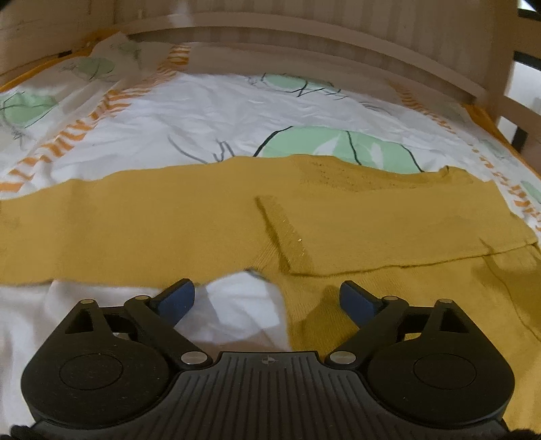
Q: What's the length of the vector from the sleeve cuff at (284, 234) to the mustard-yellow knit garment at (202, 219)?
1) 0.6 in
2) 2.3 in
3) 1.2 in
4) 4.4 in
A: 2
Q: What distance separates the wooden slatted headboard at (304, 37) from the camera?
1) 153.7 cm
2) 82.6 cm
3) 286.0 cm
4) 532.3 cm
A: 2
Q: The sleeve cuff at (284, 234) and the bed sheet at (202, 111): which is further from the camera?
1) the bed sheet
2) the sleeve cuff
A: 1
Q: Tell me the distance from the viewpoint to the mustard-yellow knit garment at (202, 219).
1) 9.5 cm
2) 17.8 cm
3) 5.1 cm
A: 2
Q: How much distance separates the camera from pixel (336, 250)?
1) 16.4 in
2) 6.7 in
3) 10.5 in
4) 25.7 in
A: 2
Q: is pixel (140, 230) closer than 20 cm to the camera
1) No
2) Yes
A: 2
